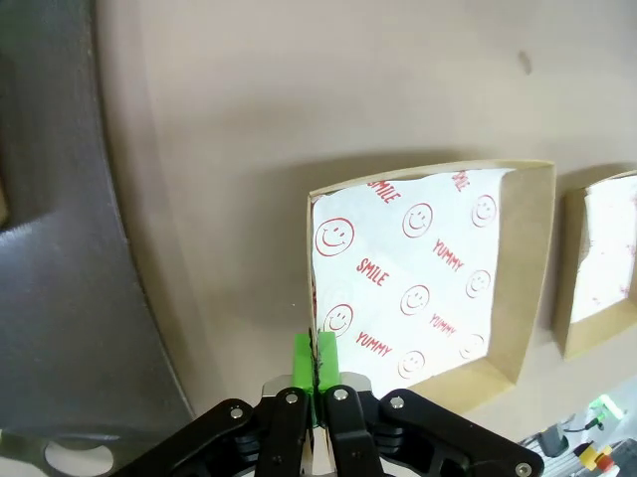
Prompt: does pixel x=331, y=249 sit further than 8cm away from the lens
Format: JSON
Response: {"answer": true}

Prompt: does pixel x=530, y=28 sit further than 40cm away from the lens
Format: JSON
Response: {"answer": false}

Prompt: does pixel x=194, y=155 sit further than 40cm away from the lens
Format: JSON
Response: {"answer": false}

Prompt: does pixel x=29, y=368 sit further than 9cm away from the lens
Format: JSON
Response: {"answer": true}

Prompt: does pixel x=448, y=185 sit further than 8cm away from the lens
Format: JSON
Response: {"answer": true}

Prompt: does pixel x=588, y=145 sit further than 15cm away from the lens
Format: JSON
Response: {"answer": true}

